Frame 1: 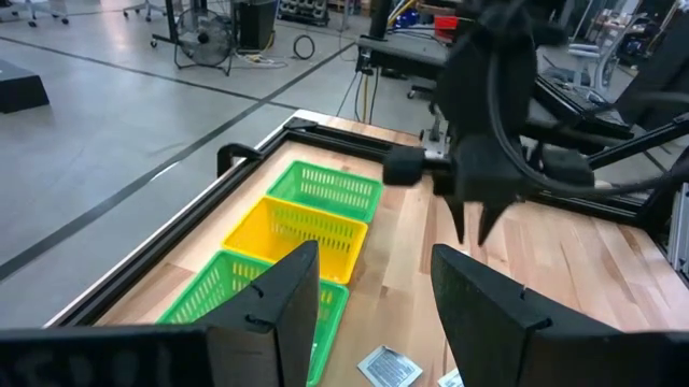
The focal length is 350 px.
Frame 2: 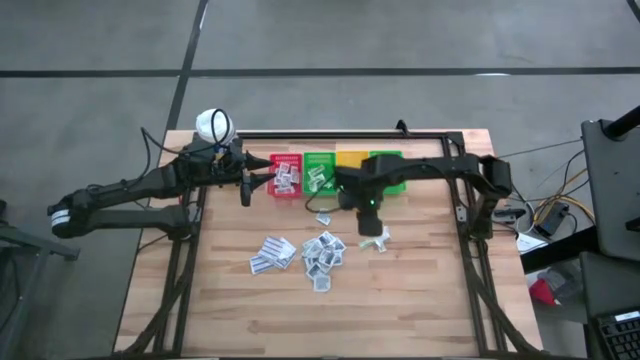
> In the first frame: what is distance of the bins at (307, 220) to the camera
about 47.7 centimetres
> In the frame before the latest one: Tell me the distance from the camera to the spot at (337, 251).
about 48.4 centimetres
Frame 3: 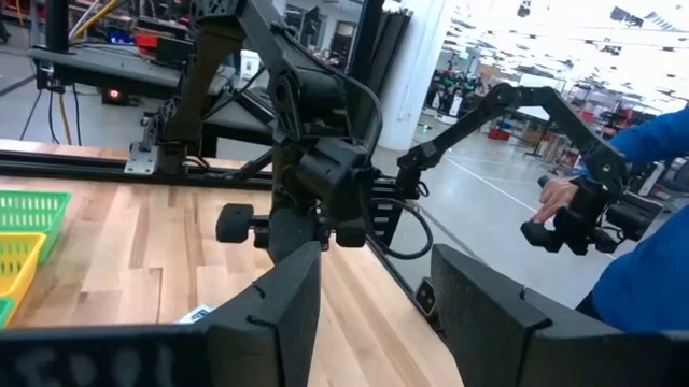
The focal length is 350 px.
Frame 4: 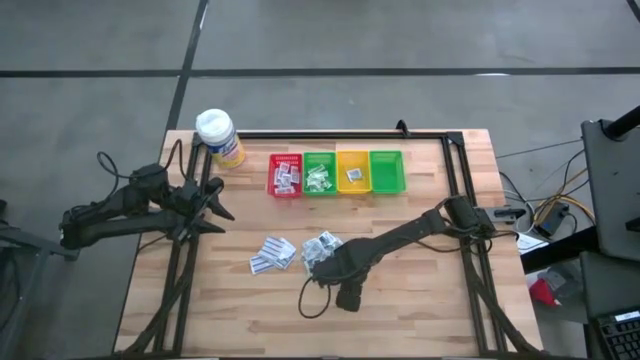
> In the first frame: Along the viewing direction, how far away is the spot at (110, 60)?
about 351.1 centimetres
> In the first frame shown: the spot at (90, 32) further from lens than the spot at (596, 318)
yes
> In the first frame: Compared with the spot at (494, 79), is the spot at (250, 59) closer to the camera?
no
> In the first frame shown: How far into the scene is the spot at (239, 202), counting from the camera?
about 55.3 centimetres
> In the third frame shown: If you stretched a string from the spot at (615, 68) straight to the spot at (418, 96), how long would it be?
about 248.6 centimetres
